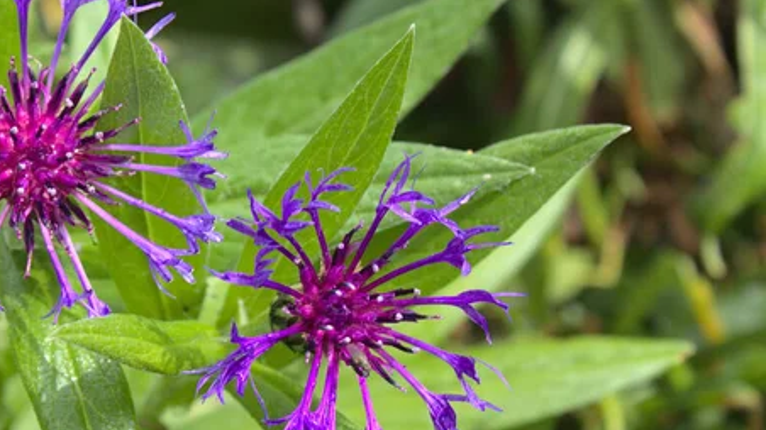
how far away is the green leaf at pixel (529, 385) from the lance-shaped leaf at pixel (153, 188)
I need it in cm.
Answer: 10.2 centimetres
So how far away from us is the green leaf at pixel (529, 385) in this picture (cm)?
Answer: 29.3 centimetres
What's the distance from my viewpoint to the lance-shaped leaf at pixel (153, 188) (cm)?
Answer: 22.2 centimetres
